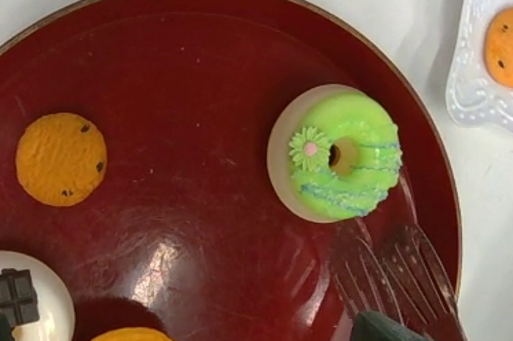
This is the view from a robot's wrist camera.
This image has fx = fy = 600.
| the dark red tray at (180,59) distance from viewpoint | 285 mm |
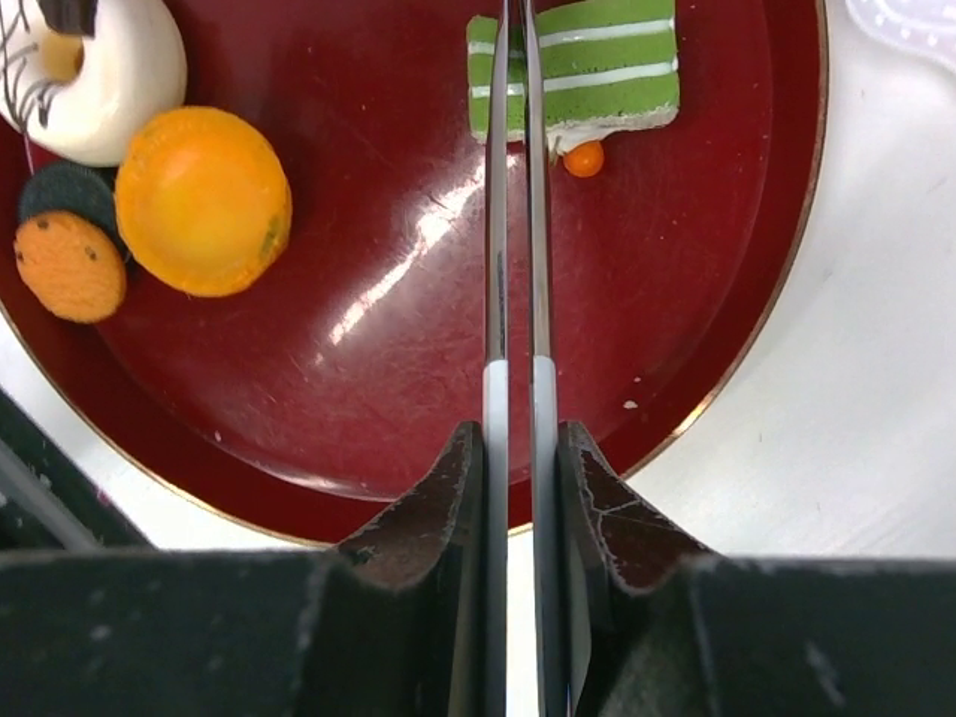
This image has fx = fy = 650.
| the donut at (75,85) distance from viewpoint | 210 mm |
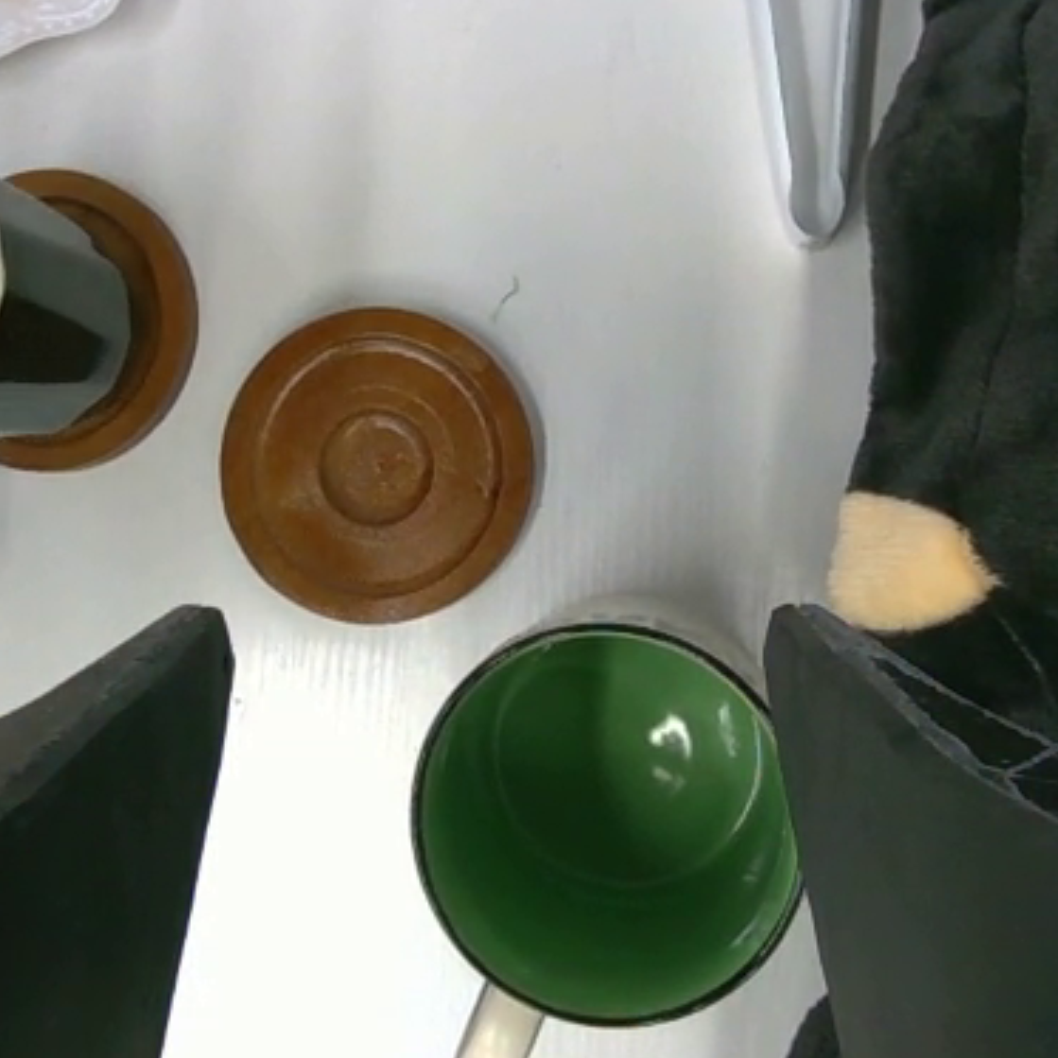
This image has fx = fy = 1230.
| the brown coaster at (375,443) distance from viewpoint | 425 mm |
